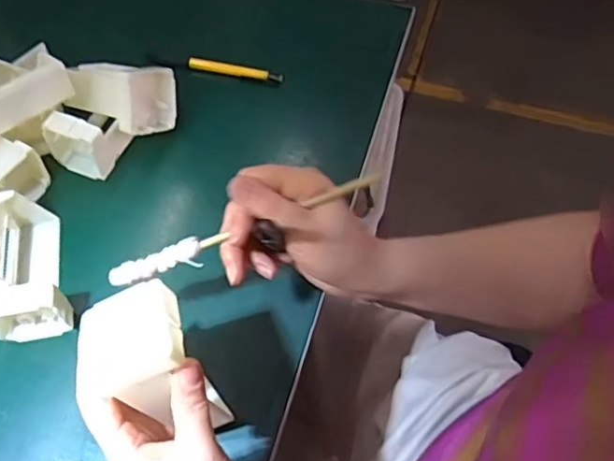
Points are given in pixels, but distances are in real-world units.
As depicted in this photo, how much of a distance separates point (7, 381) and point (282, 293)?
0.214 m

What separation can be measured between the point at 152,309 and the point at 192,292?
129 mm

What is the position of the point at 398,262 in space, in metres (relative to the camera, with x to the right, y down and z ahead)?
(0.060, 0.021, 0.387)

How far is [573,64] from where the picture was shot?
2109 millimetres

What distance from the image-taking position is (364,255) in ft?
1.206

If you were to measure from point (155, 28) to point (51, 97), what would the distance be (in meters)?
0.251

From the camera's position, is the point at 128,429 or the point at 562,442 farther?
the point at 128,429

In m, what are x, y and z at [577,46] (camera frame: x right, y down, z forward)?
(0.932, -0.640, 2.064)

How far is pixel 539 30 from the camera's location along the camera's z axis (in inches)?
80.14

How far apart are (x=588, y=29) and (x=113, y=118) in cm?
196.9

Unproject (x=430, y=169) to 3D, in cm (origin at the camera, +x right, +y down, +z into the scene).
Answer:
(36.1, -18.0, 173.0)

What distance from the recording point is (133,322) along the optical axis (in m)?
0.319

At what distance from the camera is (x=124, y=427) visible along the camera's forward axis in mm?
323

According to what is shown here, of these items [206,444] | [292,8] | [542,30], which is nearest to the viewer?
[206,444]

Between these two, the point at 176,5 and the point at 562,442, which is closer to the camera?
the point at 562,442

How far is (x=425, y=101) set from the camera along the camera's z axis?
160.0 centimetres

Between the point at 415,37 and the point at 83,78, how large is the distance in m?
1.664

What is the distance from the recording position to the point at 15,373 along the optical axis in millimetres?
414

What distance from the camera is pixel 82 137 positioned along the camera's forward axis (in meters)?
0.461

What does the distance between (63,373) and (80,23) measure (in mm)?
440

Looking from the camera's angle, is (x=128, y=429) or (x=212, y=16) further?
(x=212, y=16)

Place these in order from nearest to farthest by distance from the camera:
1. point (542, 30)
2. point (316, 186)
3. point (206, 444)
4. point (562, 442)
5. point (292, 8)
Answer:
point (562, 442) → point (206, 444) → point (316, 186) → point (292, 8) → point (542, 30)

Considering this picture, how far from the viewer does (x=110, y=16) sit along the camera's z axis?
2.172 ft
